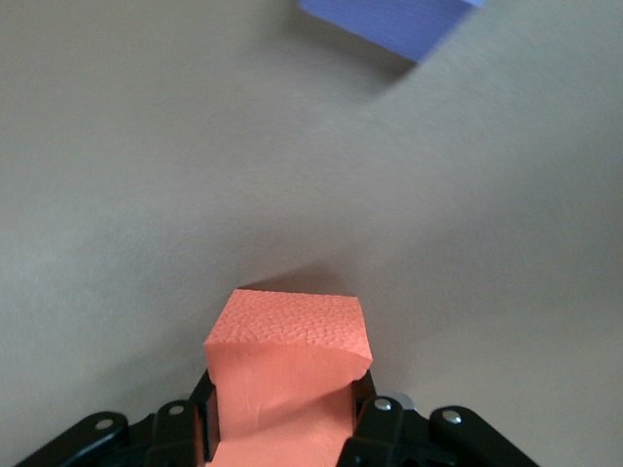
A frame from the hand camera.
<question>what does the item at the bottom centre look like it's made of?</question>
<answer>Looks like foam, going by the dimpled top.</answer>
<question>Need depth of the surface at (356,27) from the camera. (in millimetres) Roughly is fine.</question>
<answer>159 millimeters</answer>
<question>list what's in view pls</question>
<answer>salmon block, blue block, black gripper fingers, grey surface</answer>
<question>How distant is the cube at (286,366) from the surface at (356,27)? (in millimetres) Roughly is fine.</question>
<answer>139 millimeters</answer>
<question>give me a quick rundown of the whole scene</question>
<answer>A salmon-coloured block sits between two black gripper fingers at the bottom of the frame. A blue block is partly cut off at the top edge. The rest is a plain grey surface with soft shadows.</answer>
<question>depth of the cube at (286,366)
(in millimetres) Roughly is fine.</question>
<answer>126 millimeters</answer>
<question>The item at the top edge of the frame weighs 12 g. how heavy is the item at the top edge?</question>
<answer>12 g</answer>
